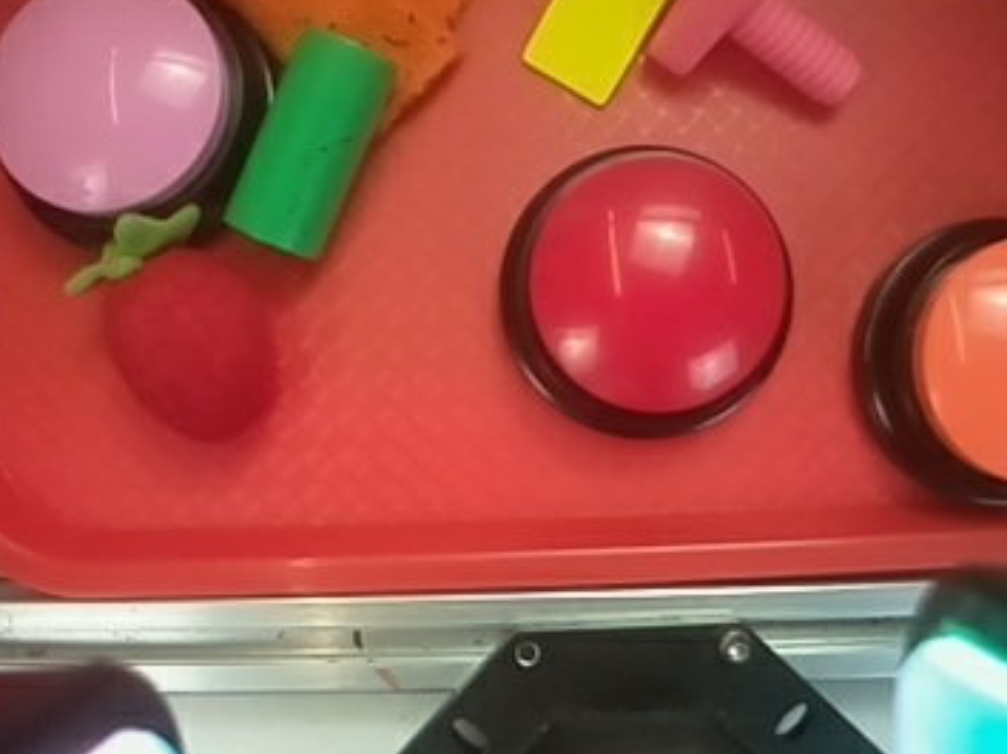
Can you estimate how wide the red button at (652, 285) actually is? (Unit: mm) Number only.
82
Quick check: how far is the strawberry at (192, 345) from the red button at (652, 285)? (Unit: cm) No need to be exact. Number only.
12
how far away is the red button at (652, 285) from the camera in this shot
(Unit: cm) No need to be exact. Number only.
25
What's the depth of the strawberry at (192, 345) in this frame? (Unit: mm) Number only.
244
